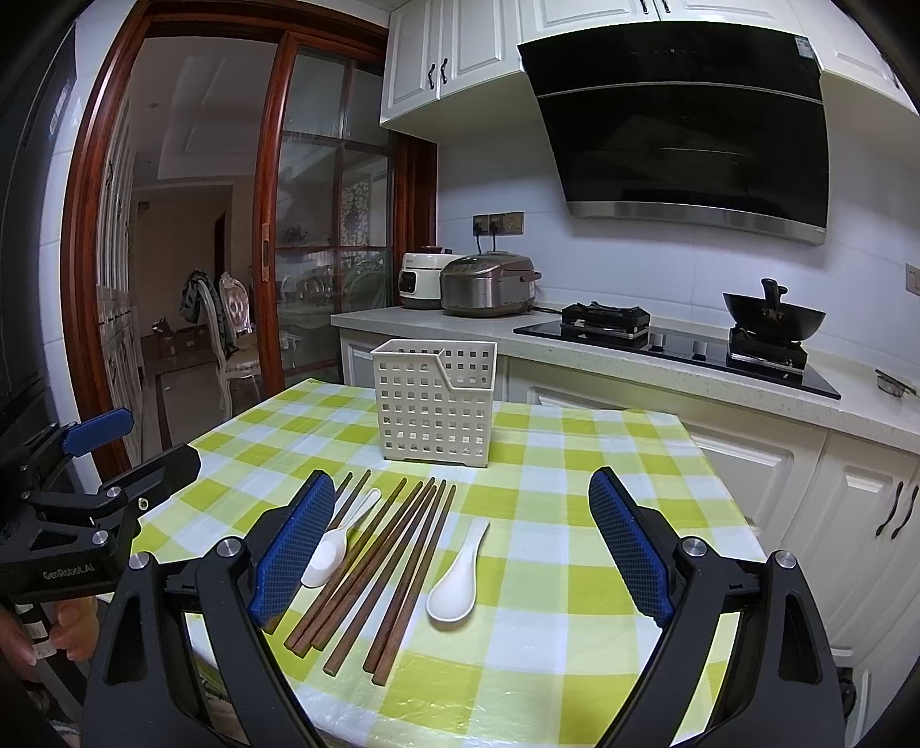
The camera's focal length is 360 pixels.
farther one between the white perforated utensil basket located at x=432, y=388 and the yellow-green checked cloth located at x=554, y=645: the white perforated utensil basket
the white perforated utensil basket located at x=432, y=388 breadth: 5.7 inches
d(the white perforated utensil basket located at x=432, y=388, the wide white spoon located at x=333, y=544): 8.4 inches
